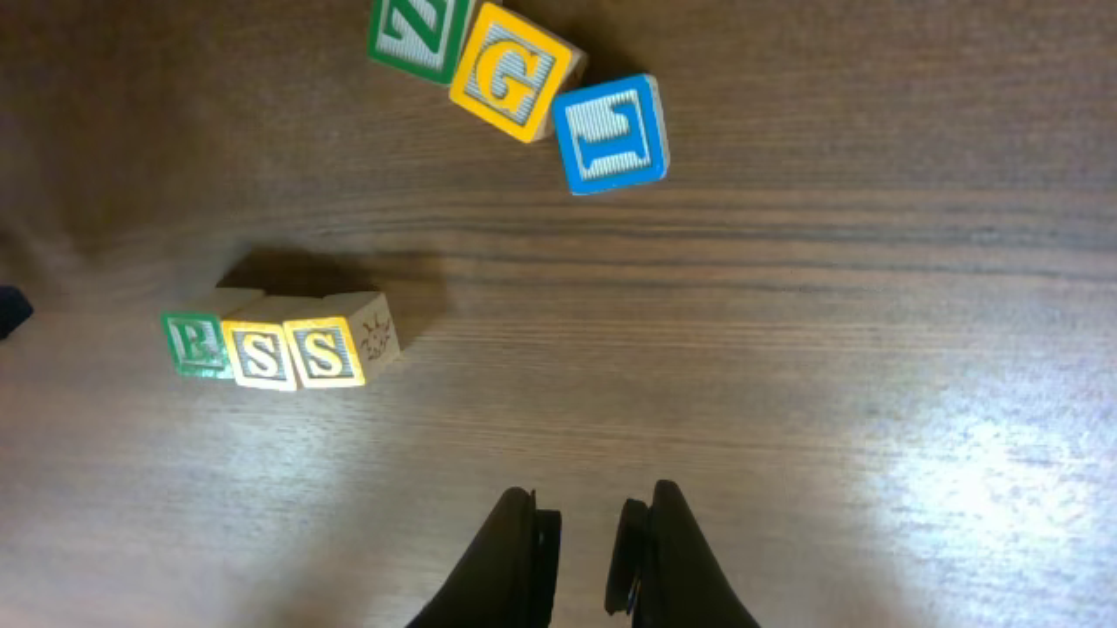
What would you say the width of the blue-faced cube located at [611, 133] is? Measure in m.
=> The blue-faced cube located at [611, 133]: about 0.030 metres.
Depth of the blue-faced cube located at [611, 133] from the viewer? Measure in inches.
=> About 6.6 inches.
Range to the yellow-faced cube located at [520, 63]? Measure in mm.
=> Around 167 millimetres.
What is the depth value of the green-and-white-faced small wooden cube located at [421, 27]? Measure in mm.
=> 169 millimetres from the camera.
